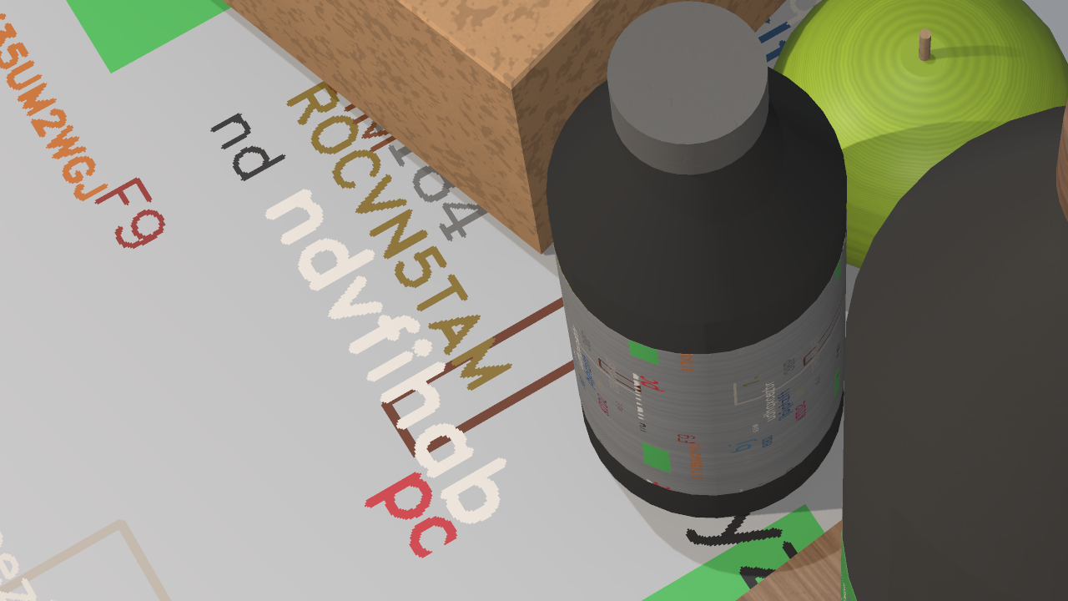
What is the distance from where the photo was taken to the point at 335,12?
78.1cm

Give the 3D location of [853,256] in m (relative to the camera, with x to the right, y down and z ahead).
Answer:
(0.071, -0.010, 0.769)

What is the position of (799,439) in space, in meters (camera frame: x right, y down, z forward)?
(0.058, 0.030, 0.753)

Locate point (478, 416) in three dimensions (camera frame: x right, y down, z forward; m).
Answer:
(-0.013, 0.027, 0.793)

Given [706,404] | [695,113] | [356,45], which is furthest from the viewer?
[356,45]

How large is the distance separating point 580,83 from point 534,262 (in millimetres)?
63

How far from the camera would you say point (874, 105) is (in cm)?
74.7

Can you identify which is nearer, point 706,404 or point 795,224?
point 795,224

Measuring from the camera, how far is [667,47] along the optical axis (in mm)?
647

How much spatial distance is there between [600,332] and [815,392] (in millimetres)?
60

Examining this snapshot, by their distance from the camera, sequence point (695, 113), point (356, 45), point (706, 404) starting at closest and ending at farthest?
1. point (695, 113)
2. point (706, 404)
3. point (356, 45)

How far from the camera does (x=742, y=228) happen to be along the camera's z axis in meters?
0.664

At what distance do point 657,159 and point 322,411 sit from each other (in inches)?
6.83

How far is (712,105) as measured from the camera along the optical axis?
641mm

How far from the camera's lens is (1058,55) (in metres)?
0.764

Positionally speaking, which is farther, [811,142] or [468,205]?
[468,205]

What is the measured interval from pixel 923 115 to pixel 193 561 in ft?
0.634

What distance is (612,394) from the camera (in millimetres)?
731

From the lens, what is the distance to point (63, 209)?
0.823 m

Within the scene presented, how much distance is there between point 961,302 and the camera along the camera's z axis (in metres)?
0.508

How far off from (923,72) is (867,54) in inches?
0.52
